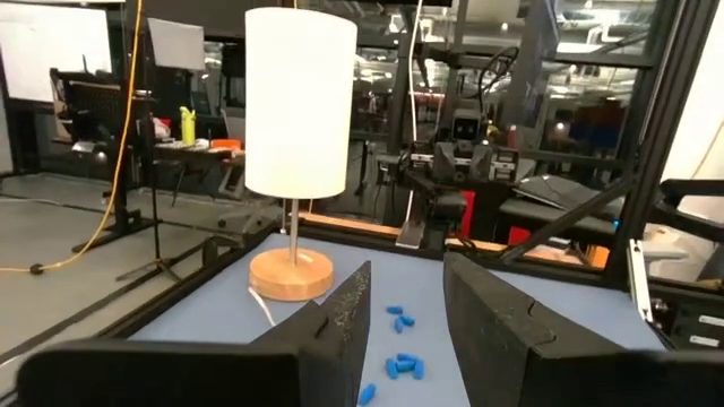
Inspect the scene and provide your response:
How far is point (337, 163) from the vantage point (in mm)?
551

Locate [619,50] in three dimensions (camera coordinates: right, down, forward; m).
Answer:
(2.224, -1.374, 3.170)

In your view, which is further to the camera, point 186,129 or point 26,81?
point 26,81

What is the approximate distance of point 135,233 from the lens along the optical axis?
295.9 centimetres

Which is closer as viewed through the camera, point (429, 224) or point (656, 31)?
point (429, 224)

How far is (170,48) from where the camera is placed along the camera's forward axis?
3049 mm

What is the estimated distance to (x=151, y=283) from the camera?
2242mm

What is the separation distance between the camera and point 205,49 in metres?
3.471

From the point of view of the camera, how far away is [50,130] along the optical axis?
3851 mm

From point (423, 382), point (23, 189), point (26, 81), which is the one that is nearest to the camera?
point (423, 382)

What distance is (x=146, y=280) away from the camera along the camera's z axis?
226.6cm

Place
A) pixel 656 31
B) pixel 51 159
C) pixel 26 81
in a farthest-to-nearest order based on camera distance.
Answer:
pixel 51 159
pixel 26 81
pixel 656 31

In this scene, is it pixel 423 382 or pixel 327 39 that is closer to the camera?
pixel 423 382

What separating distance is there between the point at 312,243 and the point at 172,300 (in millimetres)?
330

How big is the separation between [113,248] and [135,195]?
1.056 meters

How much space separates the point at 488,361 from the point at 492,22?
3.626 meters

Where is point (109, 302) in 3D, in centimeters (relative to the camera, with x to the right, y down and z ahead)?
(-142.5, 53.0, 201.7)

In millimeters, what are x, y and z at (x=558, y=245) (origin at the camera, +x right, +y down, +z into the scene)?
(507, 102, 957)

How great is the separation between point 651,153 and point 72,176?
523.4cm

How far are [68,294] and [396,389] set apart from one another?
2410mm

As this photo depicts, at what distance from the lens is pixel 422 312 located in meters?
0.564

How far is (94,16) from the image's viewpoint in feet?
10.105

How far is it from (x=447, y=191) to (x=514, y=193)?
1.676ft
